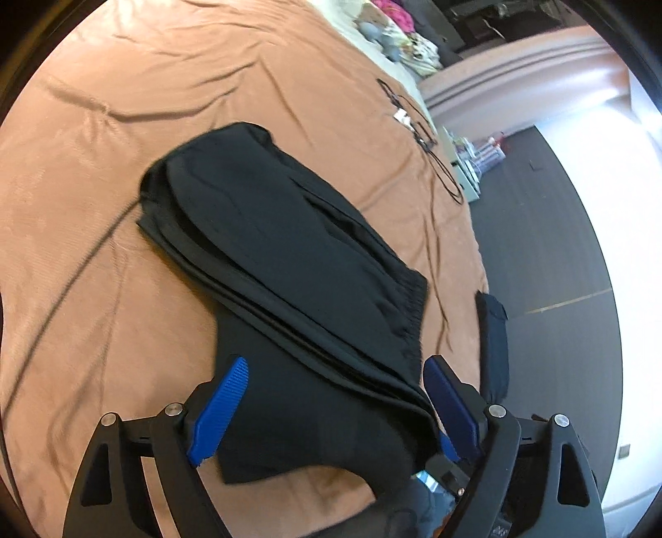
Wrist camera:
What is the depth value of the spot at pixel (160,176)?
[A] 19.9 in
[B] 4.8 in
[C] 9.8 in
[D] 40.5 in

B

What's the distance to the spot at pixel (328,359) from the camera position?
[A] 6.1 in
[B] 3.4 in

A

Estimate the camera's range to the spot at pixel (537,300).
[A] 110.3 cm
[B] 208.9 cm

A

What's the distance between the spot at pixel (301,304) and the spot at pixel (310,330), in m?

0.016 m

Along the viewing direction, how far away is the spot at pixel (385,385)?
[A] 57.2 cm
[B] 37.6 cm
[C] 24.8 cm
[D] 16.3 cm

D

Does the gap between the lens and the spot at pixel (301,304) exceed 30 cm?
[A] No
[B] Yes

A

